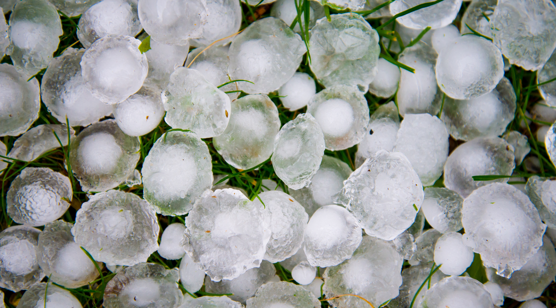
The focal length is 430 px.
(1) Do you know how wide the cloudy ice sphere at (501, 227) is? In millimetres, please. Roughly is fine.
Solution: 26 millimetres
